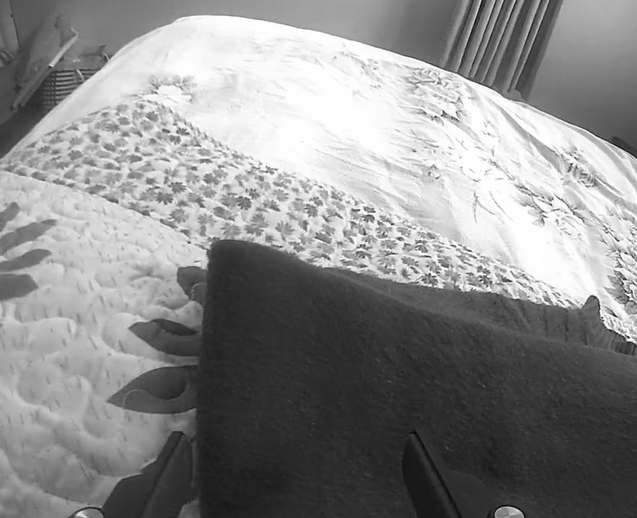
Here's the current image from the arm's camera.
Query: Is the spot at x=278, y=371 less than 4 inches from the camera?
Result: nope
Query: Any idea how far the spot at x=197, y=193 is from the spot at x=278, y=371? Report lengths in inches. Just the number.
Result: 7.5
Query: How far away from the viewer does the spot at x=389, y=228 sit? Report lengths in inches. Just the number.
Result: 14.4
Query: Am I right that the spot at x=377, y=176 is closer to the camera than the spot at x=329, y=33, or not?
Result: yep
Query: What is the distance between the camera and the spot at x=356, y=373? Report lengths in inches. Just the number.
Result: 5.8
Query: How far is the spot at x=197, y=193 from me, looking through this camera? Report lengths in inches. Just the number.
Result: 11.5
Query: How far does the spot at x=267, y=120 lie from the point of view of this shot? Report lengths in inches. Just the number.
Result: 28.5
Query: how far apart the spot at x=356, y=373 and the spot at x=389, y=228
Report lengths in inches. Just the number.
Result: 9.2
